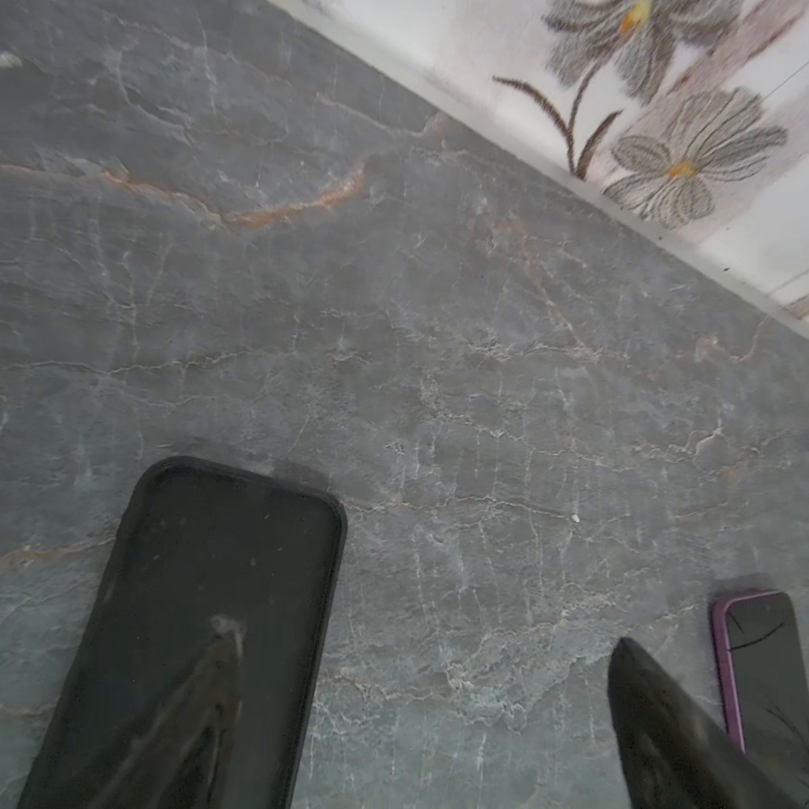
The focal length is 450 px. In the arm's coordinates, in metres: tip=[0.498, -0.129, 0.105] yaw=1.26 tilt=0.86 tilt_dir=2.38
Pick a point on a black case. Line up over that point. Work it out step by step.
Black case: at (214, 560)
Spot straight below the gripper: (313, 608)
Offset right in the image: about -0.036 m
Offset up in the image: about 0.018 m
Image right, in the arm's axes = (cos(yaw), sin(yaw)) = (cos(1.26), sin(1.26)) = (0.306, 0.952)
Image up, in the arm's axes = (-sin(yaw), cos(yaw)) = (-0.952, 0.306)
Move = offset right * image right + offset up * image up = -0.036 * (0.306, 0.952) + 0.018 * (-0.952, 0.306) = (-0.028, -0.029) m
New position = tip + move = (0.498, -0.129) + (-0.028, -0.029) = (0.470, -0.158) m
Distance to move = sqrt((-0.028)^2 + (-0.029)^2) = 0.040 m
Lined up before the move (within 0.02 m)? 0.040 >= 0.02, so no
